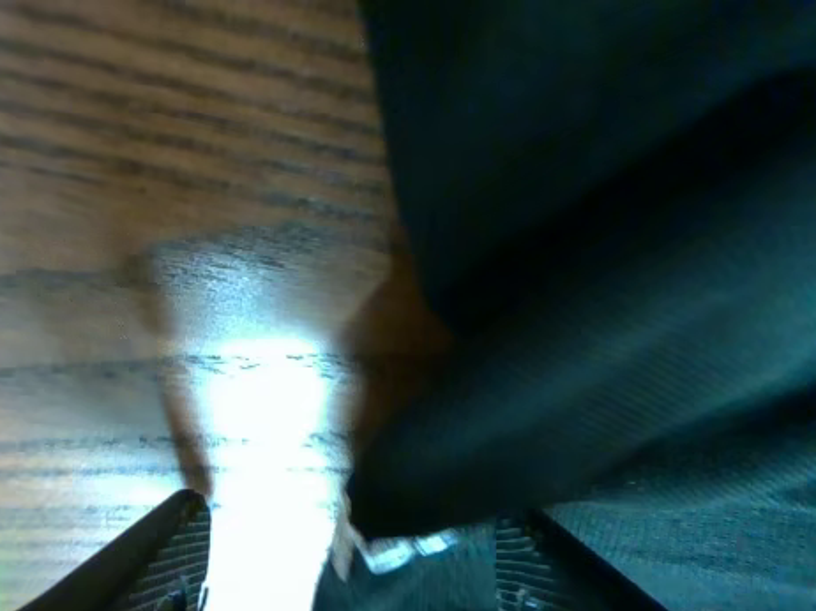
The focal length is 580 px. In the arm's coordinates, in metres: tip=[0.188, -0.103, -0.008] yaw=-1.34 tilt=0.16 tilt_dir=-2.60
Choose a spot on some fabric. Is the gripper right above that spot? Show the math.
Fabric: pixel (656, 150)
Spot straight below the gripper: (350, 522)
Gap right in the image ≈ 0.032 m
Gap up in the image ≈ 0.062 m
Image right, in the arm's axes = (cos(yaw), sin(yaw)) = (cos(-1.34), sin(-1.34)) = (0.229, -0.973)
Image up, in the arm's axes = (-sin(yaw), cos(yaw)) = (0.973, 0.229)
Move = gap right * image right + gap up * image up = 0.032 * (0.229, -0.973) + 0.062 * (0.973, 0.229) = (0.068, -0.017) m
Target = tip + move = (0.188, -0.103) + (0.068, -0.017) = (0.256, -0.120) m
Length of the move = sqrt(0.068^2 + (-0.017)^2) = 0.070 m
Lined up (within 0.02 m)? 0.070 >= 0.02, so no
